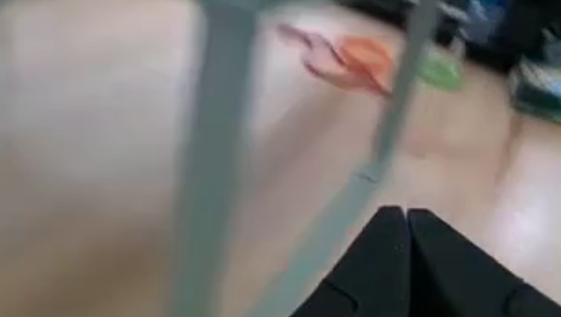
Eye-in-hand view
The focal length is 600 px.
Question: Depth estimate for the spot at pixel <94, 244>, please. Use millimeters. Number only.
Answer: 260

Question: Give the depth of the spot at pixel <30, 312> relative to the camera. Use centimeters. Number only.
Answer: 22.5

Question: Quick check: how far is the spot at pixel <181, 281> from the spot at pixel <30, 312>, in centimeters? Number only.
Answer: 9.7

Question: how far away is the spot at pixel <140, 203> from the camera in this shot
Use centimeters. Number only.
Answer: 29.0

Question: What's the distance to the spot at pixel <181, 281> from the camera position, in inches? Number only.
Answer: 6.1

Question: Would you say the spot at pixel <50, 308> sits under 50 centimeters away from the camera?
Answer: yep

